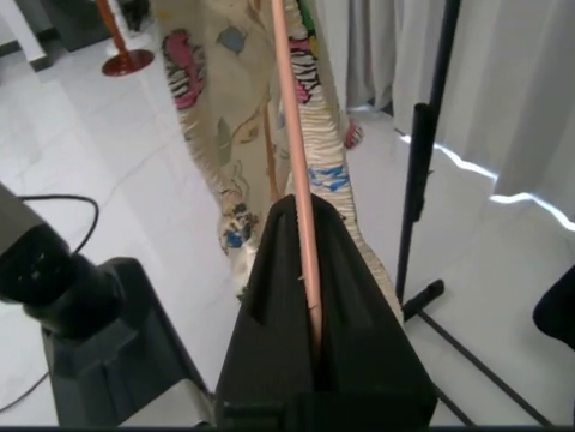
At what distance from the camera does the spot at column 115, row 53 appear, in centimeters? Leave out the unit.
302.3
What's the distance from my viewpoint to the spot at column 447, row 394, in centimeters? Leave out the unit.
104.4
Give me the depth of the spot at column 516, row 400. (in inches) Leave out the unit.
39.7
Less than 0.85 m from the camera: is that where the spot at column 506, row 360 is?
No.
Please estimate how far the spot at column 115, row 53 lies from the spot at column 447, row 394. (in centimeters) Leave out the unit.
322.0
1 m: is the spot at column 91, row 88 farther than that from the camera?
Yes.
